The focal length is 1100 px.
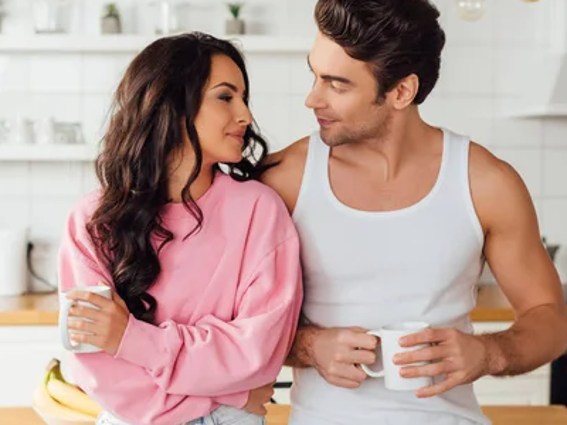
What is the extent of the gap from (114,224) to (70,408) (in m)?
0.53

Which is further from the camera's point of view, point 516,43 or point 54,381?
point 516,43

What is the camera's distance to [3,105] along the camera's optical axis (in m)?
4.14

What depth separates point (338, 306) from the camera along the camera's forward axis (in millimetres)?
1835

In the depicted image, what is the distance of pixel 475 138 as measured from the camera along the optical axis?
4.29 metres

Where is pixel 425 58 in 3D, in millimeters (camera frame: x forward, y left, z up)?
(1864, -241, 260)

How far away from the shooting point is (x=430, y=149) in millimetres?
1919

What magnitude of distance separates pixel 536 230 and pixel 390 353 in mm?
458

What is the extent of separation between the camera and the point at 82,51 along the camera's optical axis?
4.07 meters

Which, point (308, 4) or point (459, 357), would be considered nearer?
point (459, 357)

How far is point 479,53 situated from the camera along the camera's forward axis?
4.29 metres

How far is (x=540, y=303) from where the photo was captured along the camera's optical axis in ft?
6.28

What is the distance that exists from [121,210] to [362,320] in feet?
1.44

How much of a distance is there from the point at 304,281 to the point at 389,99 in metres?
0.34

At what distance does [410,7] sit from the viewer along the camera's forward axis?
1798 mm

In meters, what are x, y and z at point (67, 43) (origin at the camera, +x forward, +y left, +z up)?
(3.94, 0.78, 0.61)

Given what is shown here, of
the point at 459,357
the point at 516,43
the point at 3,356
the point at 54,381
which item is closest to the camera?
the point at 459,357

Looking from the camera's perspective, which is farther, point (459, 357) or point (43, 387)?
point (43, 387)

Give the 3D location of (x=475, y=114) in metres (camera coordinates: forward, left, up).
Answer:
(4.31, -0.75, 0.38)

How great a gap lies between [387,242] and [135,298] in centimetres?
43

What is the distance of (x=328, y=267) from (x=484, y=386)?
212 centimetres

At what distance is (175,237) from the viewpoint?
1748 millimetres

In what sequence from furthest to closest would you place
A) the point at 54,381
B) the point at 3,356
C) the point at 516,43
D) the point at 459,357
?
the point at 516,43
the point at 3,356
the point at 54,381
the point at 459,357
